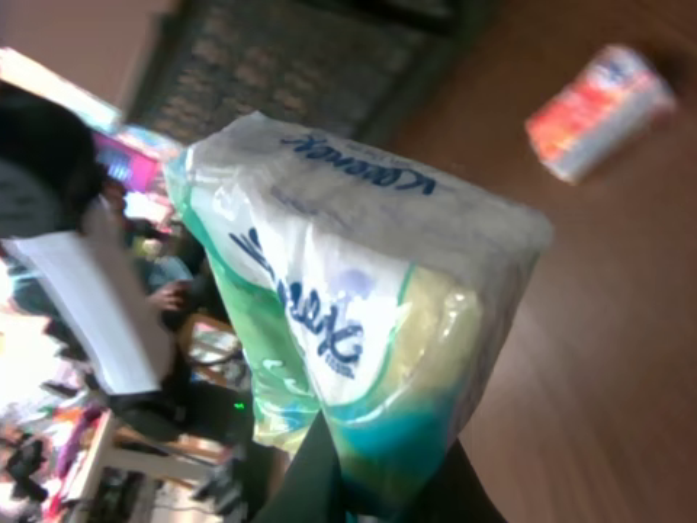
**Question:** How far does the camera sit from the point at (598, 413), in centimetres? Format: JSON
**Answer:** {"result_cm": 22.7}

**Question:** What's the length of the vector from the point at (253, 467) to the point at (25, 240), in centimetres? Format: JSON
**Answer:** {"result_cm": 30.7}

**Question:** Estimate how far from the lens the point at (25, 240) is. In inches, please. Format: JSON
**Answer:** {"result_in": 13.7}

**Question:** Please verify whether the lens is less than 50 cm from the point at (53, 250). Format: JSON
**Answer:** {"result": true}

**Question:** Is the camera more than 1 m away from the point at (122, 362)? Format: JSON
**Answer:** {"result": false}

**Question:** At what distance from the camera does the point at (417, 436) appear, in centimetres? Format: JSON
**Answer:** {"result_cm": 6.5}

